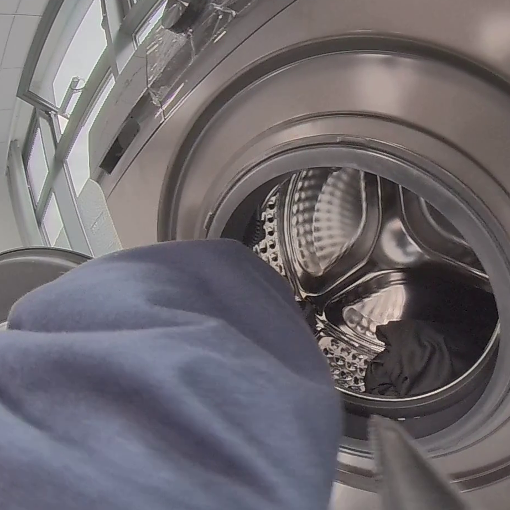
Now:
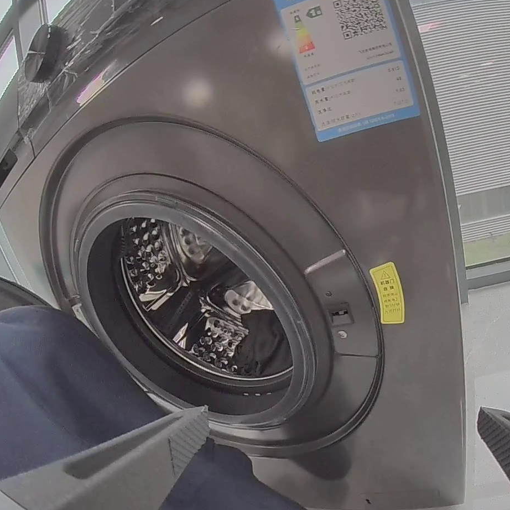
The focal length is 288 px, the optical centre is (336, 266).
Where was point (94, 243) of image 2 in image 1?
[232, 216]
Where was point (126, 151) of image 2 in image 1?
[296, 89]
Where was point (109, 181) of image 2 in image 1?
[265, 131]
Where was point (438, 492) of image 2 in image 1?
out of view
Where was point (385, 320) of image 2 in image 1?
out of view
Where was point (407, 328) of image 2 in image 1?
out of view
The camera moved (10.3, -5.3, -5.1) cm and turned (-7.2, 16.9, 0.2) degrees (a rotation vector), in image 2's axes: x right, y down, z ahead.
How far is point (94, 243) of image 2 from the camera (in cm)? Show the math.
Same point in image 1: (232, 216)
Lens distortion: too large to triangulate
Estimated depth ~ 26.1 cm
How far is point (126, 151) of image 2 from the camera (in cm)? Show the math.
Same point in image 1: (296, 89)
Lens distortion: too large to triangulate
Estimated depth ~ 20.8 cm
